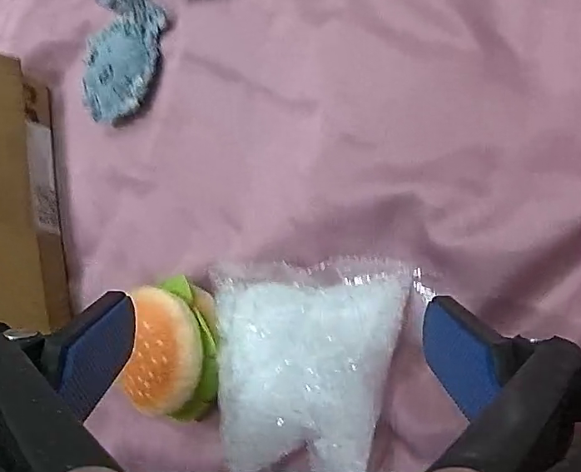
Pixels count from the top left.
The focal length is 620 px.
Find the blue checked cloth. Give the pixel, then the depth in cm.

Can't see any blue checked cloth.

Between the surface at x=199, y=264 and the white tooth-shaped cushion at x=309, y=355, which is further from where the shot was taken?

The surface at x=199, y=264.

